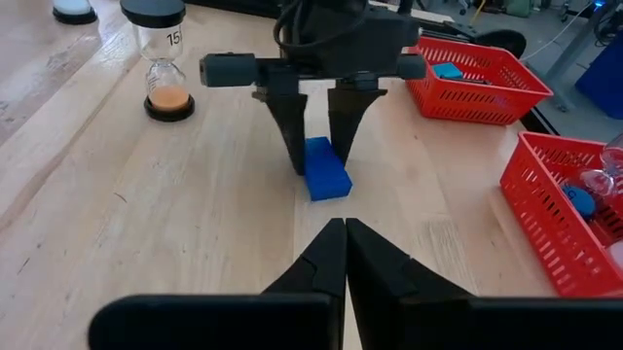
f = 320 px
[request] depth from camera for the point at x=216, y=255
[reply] The camera sees the point at x=216, y=255 at a depth of 22 centimeters.
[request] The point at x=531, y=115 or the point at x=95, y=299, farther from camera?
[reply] Out of the point at x=531, y=115 and the point at x=95, y=299, the one further from the camera is the point at x=531, y=115.
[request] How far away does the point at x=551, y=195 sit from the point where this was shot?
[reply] From where the picture was taken, the point at x=551, y=195 is about 25 centimeters away.
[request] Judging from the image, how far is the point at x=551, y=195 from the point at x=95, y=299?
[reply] Measured in 3D, the distance from the point at x=551, y=195 to the point at x=95, y=299 is 33 centimeters.
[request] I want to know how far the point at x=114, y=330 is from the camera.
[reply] Seen from the camera, the point at x=114, y=330 lies at a depth of 4 centimeters.
